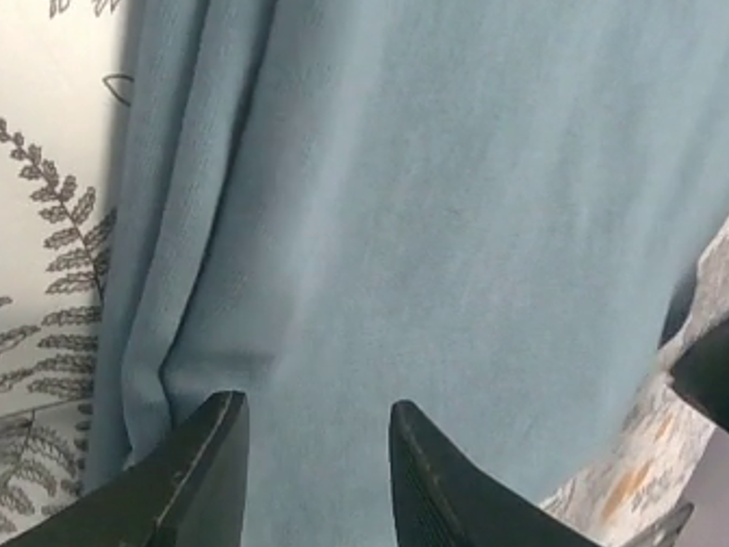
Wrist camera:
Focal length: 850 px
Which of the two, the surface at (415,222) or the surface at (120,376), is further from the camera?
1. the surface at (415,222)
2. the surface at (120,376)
1. the surface at (415,222)
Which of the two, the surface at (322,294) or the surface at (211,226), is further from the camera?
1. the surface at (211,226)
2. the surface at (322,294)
2. the surface at (322,294)
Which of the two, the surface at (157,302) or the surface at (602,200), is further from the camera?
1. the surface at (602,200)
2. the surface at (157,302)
1. the surface at (602,200)
